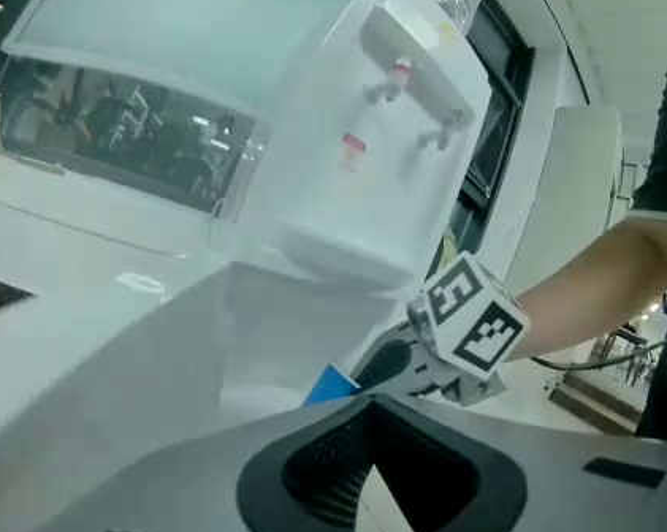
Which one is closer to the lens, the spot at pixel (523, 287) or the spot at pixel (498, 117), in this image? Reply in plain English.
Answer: Comparing the spot at pixel (523, 287) and the spot at pixel (498, 117), the smaller distance from the camera belongs to the spot at pixel (523, 287).
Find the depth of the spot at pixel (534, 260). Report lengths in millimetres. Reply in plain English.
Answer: Along the camera's viewing axis, the spot at pixel (534, 260) is 1004 mm out.
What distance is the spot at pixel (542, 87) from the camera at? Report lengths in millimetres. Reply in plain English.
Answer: The distance from the camera to the spot at pixel (542, 87) is 1075 mm.
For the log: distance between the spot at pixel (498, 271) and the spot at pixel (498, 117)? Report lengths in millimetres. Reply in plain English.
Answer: Measured in 3D, the distance from the spot at pixel (498, 271) to the spot at pixel (498, 117) is 1115 mm.
